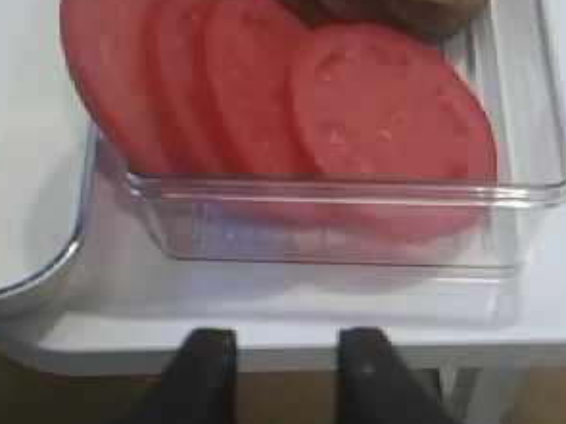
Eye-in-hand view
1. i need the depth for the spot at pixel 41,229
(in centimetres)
Somewhere near 31.8 cm.
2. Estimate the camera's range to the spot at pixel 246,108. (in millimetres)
Roughly 282 mm from the viewpoint.
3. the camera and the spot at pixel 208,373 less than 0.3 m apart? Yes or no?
yes
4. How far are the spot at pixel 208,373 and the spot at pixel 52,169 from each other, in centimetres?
Straight line: 24.4 cm.
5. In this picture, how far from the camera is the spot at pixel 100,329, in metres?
I'd estimate 0.298 m.
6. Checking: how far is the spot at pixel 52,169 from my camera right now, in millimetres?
Roughly 333 mm.
